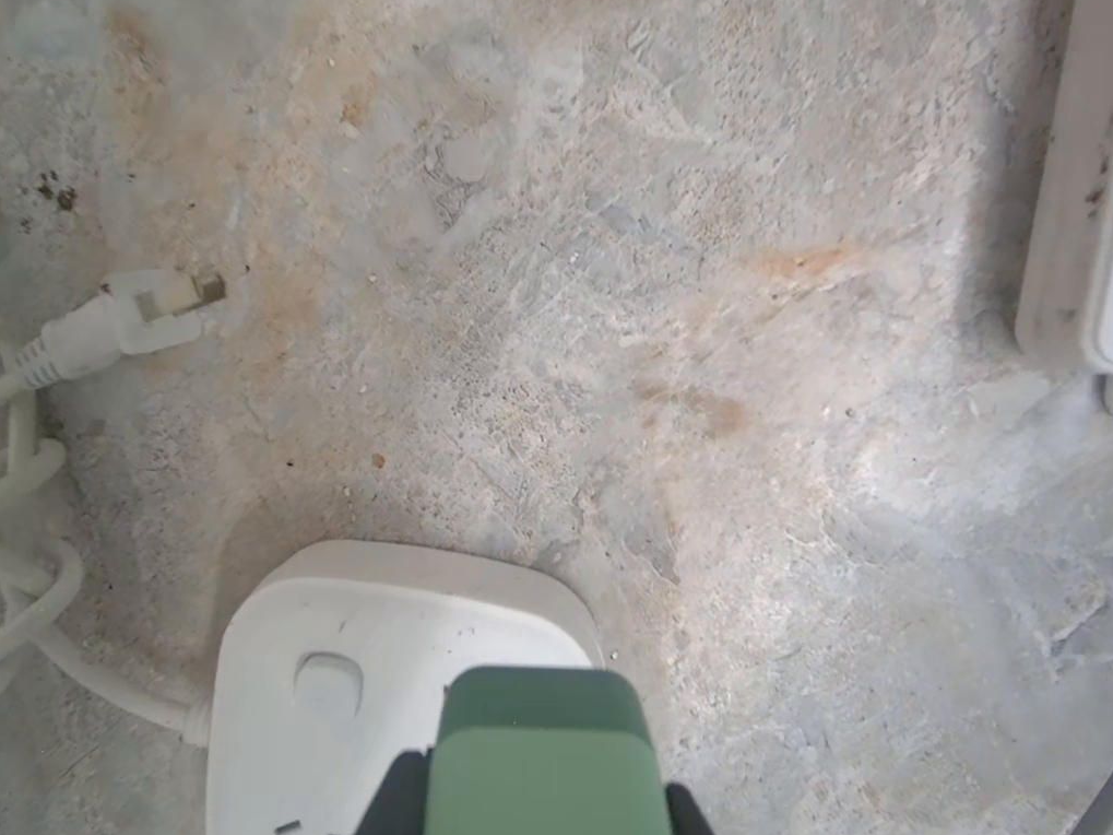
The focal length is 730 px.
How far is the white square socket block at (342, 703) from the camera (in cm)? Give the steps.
Real size ≈ 9.7 cm
Edge pixels: (205, 829), (499, 561)
Size in pixels = √((499 − 205)² + (829 − 561)²) = 398 px
Depth = focal length × real size / size in pixels = 730 × 9.7 / 398 = 17.8 cm
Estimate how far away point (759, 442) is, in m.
0.195
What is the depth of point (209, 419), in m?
0.205
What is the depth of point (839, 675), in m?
0.201
